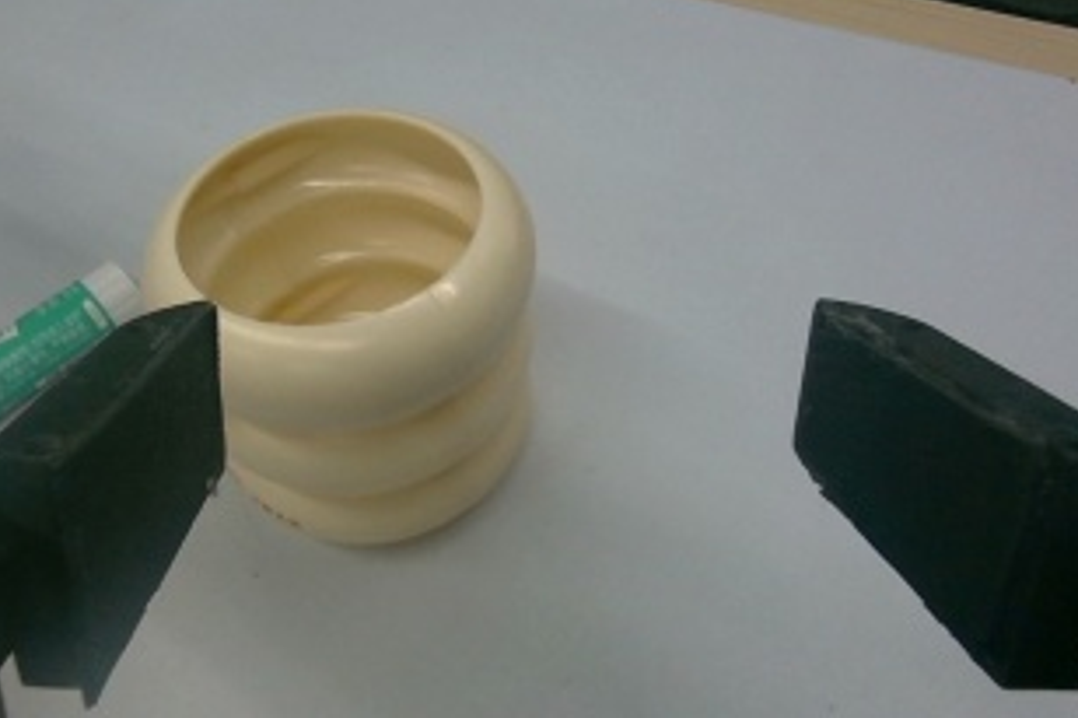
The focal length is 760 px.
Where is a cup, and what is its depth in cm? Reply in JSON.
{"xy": [344, 341], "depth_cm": 16.6}
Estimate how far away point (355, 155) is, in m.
0.226
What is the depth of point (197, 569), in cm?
23.5
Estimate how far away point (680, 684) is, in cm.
20.4
